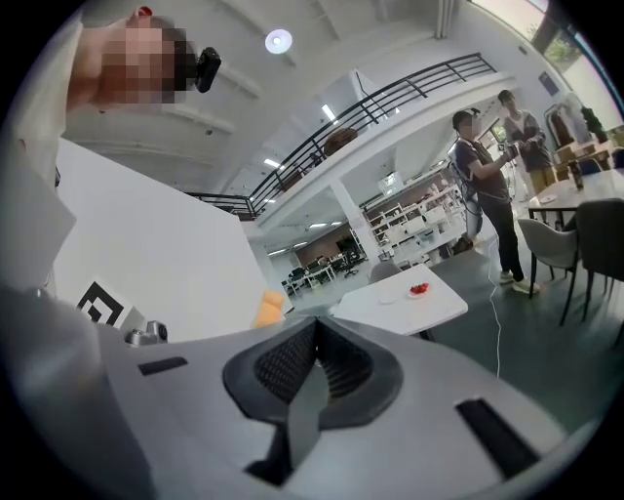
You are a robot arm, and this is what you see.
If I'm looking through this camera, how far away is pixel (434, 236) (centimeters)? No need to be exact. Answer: 232
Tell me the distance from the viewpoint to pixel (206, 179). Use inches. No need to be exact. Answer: 178
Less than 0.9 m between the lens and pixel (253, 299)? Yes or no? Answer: No
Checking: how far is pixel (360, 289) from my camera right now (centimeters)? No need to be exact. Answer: 119
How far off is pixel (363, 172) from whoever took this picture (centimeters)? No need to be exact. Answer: 353
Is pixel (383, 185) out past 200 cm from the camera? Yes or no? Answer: Yes
